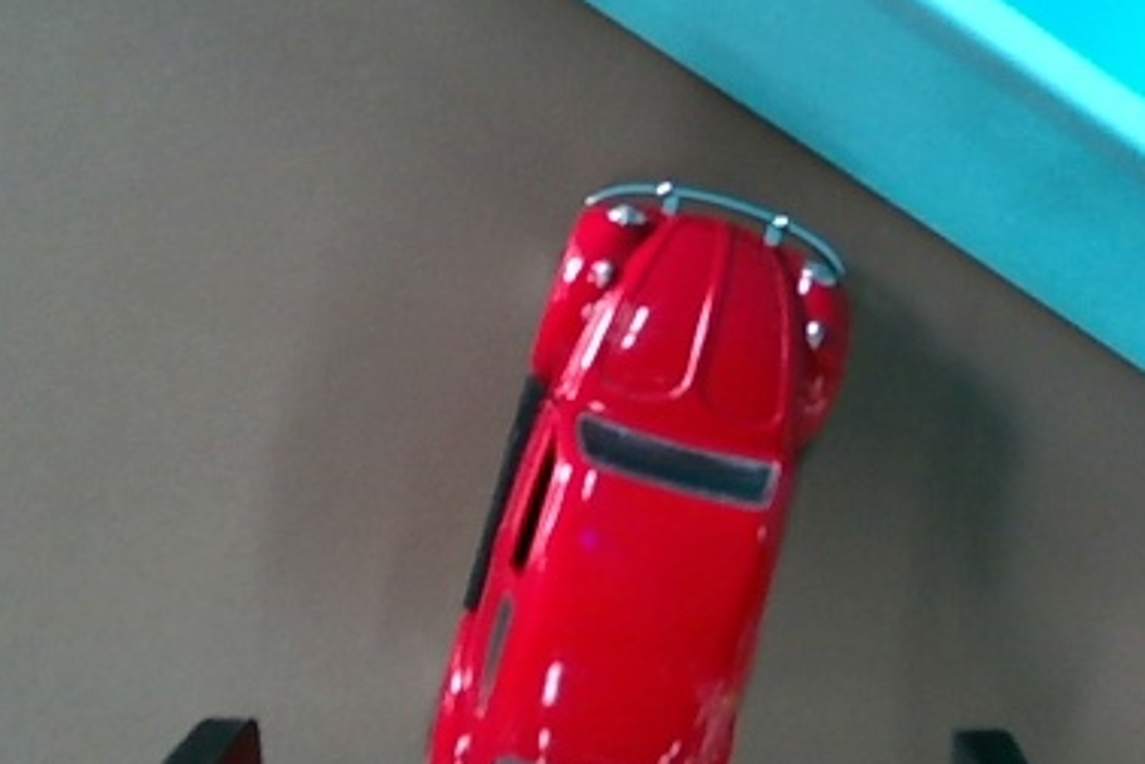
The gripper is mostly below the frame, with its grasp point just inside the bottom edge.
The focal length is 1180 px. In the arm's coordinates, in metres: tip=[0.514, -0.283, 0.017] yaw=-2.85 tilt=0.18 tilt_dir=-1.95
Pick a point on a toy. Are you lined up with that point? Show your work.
Toy: at (634, 556)
Going straight down, the gripper lands at: (615, 749)
Offset right in the picture ~ 0.002 m
Offset up in the picture ~ 0.031 m
Picture right, in the arm's axes = (cos(yaw), sin(yaw)) = (cos(-2.85), sin(-2.85)) = (-0.958, -0.287)
Picture up, in the arm's axes = (-sin(yaw), cos(yaw)) = (0.287, -0.958)
Move = offset right * picture right + offset up * picture up = 0.002 * (-0.958, -0.287) + 0.031 * (0.287, -0.958) = (0.007, -0.030) m
Goal = tip + move = (0.514, -0.283) + (0.007, -0.030) = (0.521, -0.313) m
Length of the move = sqrt(0.007**2 + (-0.030)**2) = 0.031 m
Lined up (within 0.02 m)? 0.031 >= 0.02, so no
